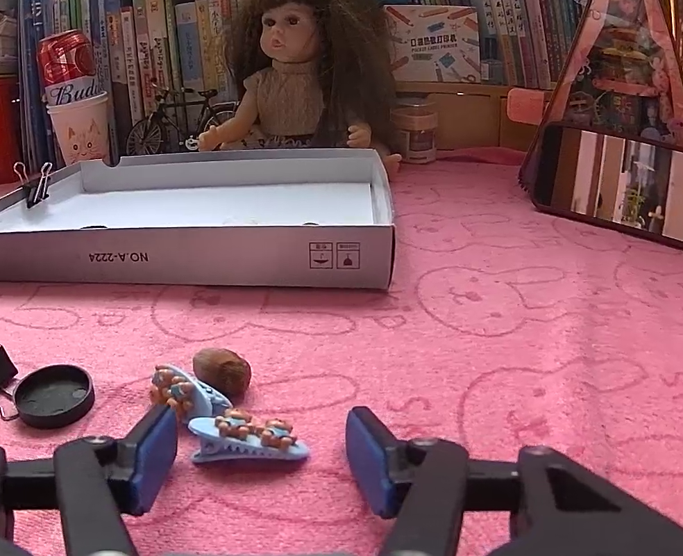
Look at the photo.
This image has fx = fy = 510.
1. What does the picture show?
A gripper's two jaws reach toward small blue hair clips on a pink cloth, with an open box, a doll and books behind them.
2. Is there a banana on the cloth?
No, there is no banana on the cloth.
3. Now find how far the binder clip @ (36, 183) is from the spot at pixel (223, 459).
The distance is about 35.2 centimetres.
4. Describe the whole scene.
A pink cloth with rabbit outlines covers the surface, where light blue hair clips, a brown nut-like object and a round black cap lie near the gripper. Behind them is an open, shallow white box with a black binder clip on its edge. At the back are a long-haired doll, a model bicycle, a red can on a paper cup and a row of books, with a phone-like screen on the right.
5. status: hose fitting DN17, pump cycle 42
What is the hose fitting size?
DN17
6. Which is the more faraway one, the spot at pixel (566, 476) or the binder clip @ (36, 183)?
My answer is the binder clip @ (36, 183).
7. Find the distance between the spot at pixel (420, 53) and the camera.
It's about 58.2 centimetres away.
